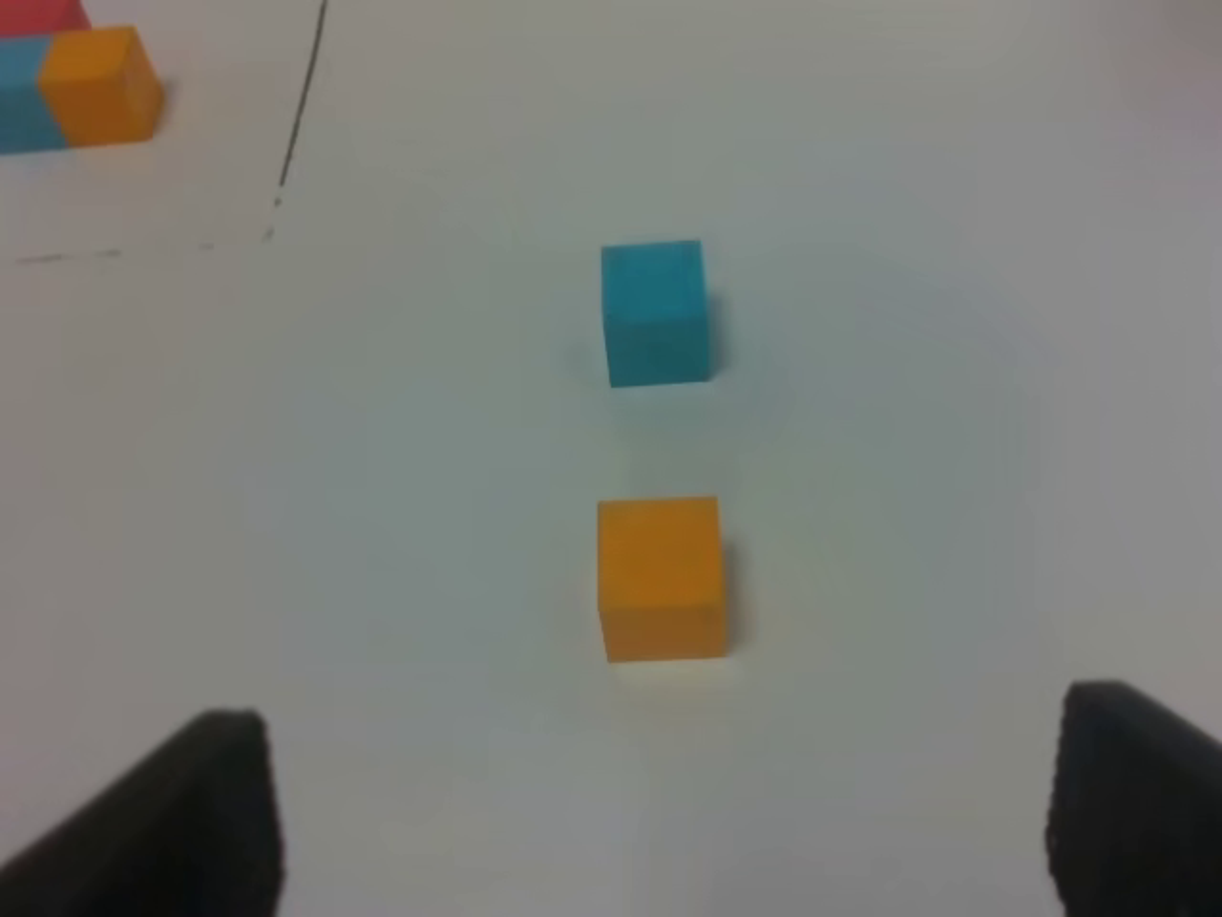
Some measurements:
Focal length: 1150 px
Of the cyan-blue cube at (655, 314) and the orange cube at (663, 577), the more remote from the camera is the cyan-blue cube.
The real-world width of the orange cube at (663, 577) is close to 4 centimeters.
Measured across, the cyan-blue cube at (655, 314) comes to 4 centimeters.
